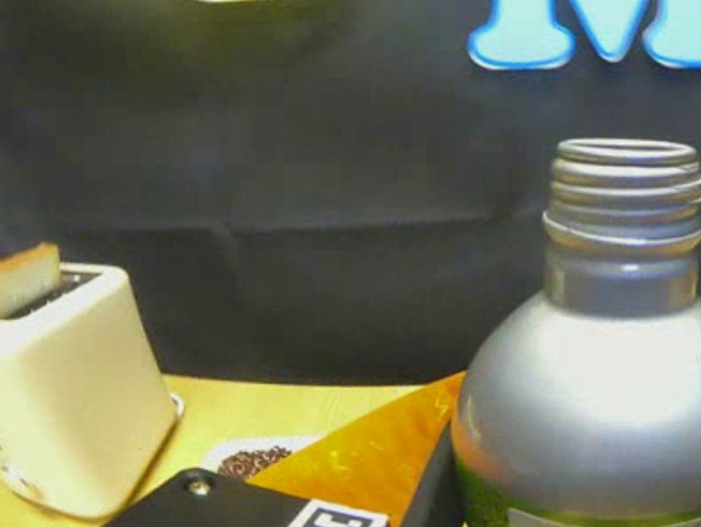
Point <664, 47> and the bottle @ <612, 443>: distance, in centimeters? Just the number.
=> 61.4
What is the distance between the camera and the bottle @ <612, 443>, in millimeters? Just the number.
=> 88
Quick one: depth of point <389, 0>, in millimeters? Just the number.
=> 555
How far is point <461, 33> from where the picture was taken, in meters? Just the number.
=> 0.553
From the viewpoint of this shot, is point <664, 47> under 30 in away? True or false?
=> True.
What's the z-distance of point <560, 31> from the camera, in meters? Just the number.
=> 0.536
